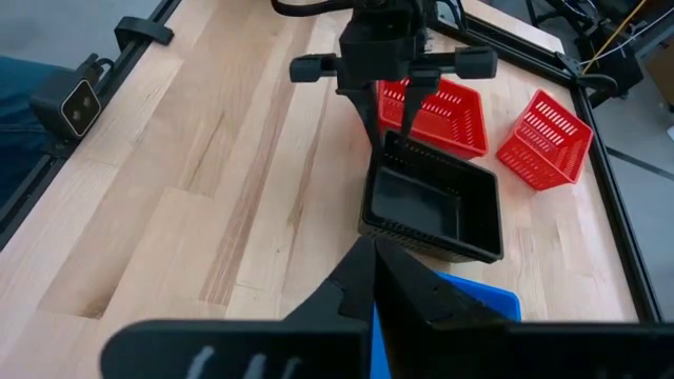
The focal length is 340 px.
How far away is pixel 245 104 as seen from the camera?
0.421 meters

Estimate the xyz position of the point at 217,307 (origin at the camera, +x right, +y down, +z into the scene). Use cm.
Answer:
(-11.0, 10.3, 30.5)

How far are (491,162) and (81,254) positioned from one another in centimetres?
51.3

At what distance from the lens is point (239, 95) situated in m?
0.425

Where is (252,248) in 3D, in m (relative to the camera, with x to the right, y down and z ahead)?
(-0.088, 0.056, 0.340)

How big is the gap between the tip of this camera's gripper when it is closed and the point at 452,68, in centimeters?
24.0

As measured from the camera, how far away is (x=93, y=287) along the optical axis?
28.2 centimetres

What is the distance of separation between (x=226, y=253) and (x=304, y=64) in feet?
0.629

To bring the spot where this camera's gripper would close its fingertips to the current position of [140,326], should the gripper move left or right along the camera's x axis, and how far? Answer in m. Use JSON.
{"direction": "left", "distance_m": 0.031}

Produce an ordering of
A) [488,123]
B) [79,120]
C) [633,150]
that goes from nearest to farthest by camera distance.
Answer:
[79,120], [488,123], [633,150]

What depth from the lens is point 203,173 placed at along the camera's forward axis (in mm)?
362

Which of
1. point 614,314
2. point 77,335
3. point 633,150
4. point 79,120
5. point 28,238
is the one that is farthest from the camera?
point 633,150

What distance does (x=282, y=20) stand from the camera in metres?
0.518

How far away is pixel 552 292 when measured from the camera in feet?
1.432

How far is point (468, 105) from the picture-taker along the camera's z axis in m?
0.482

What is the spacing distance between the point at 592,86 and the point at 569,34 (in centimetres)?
290.6

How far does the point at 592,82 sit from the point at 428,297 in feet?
2.712

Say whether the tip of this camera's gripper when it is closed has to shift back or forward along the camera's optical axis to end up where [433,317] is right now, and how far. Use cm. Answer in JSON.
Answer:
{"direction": "back", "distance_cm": 4.9}

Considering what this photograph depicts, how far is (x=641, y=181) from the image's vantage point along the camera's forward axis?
222.6 cm

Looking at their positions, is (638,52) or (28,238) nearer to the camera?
(28,238)

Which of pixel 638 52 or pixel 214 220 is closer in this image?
pixel 214 220

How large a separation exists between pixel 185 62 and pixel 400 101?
289 millimetres

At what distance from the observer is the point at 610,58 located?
8.484 ft

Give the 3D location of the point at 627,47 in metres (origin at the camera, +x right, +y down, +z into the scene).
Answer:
(2.225, -1.124, 2.648)

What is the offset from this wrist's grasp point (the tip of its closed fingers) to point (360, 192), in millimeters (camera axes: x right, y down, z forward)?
(13, -18, 305)

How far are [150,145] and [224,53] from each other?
17.1 centimetres

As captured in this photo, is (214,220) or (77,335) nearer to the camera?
(77,335)
